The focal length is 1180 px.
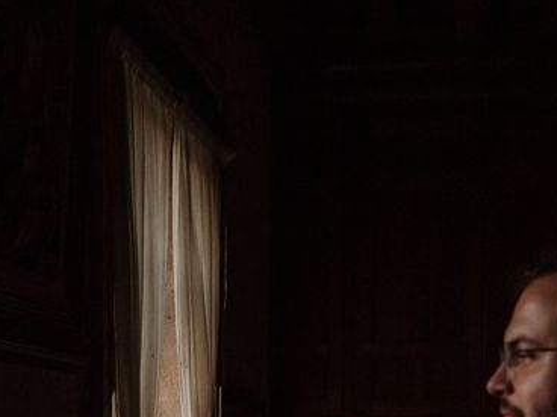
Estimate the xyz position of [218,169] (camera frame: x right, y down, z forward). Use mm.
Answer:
(-312, -202, 6202)

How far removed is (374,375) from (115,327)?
4.50 metres

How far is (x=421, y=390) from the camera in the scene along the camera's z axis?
8403 mm

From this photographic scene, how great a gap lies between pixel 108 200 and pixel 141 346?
2.06 feet

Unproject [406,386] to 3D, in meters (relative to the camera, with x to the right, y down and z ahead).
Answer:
(0.92, 1.29, 8.43)

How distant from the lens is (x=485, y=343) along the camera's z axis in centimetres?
839

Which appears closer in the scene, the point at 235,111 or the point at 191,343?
the point at 191,343

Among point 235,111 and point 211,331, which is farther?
point 235,111

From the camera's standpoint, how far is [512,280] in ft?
7.44

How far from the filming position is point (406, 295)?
335 inches

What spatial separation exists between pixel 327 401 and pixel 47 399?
16.4 feet

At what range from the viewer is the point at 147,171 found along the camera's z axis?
4.79 meters

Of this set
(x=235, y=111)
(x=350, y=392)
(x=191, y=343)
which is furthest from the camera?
(x=350, y=392)

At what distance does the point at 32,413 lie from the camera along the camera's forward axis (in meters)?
3.52

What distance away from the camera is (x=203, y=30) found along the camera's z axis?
19.8 ft

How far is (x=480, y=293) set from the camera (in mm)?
8424

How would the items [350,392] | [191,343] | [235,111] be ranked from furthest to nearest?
[350,392], [235,111], [191,343]

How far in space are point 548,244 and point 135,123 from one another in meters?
4.49

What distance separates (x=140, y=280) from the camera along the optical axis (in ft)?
14.7

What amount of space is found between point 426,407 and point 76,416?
4814 millimetres

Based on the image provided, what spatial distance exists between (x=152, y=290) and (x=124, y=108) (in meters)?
0.76

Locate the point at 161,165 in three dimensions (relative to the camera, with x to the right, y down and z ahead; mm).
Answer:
(-493, -181, 5011)
